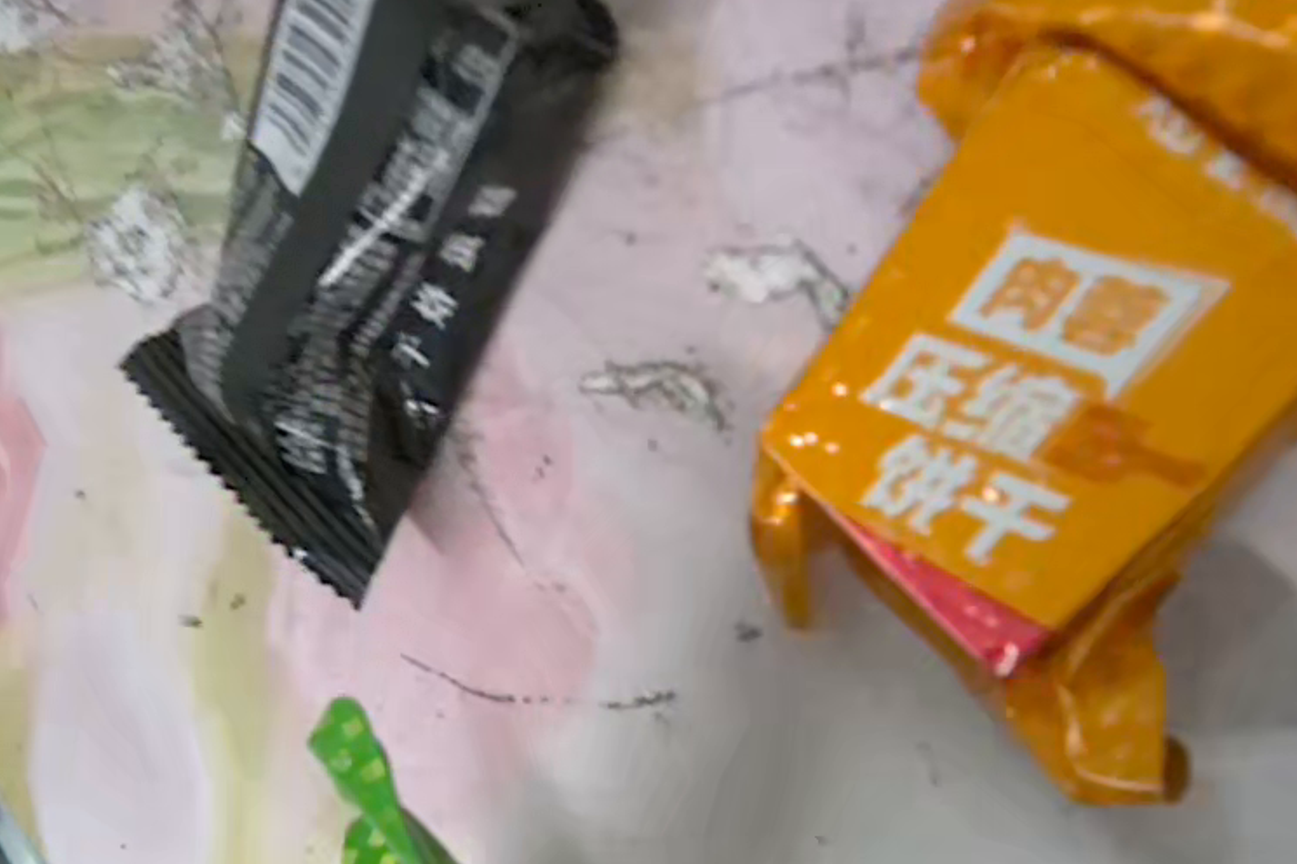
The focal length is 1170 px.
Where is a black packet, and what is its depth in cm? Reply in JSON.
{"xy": [439, 51], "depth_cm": 13.0}
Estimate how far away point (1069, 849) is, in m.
0.122
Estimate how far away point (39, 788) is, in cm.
25.0
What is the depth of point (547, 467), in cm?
15.5
